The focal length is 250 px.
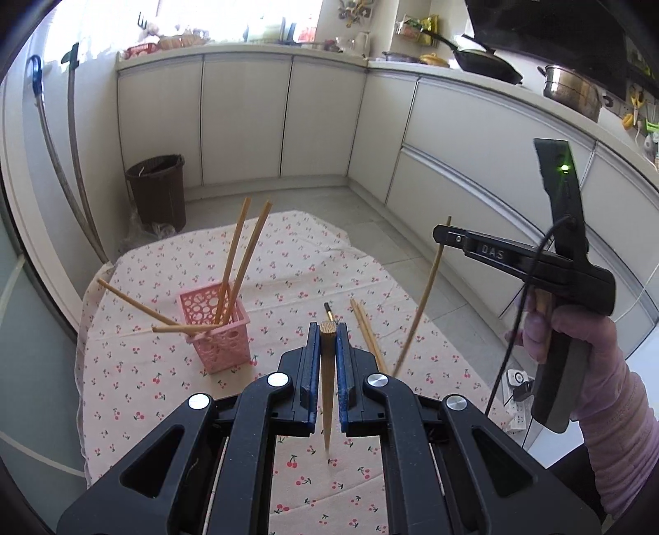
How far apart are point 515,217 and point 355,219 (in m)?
0.757

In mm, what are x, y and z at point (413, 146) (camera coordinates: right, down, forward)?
(346, -506, 924)

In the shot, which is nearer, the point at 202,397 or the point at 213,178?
the point at 202,397

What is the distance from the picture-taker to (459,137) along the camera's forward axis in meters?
0.712

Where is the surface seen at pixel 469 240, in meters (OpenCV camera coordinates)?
(0.097, -0.020, 0.157)

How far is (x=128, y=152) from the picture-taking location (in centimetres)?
78.9

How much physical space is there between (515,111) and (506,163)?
0.175 meters

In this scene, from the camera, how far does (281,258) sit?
1.643 feet

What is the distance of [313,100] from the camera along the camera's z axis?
103.8 centimetres

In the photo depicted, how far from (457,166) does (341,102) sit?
710mm

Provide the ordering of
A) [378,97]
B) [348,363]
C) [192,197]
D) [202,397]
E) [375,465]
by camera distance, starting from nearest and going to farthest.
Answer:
[202,397], [348,363], [375,465], [378,97], [192,197]

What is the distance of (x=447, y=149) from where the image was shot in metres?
0.774

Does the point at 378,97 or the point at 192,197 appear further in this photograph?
the point at 192,197

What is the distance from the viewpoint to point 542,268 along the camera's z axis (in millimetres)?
111

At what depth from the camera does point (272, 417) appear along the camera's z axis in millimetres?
65

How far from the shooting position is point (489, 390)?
1.090 ft

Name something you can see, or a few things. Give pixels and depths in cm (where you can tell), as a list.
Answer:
- clothed table [136,371]: 27.3 cm
- brown waste bin [159,189]: 75.8 cm
- pink lattice basket [216,333]: 25.4 cm
- wooden chopstick [328,391]

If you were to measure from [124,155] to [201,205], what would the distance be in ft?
1.618
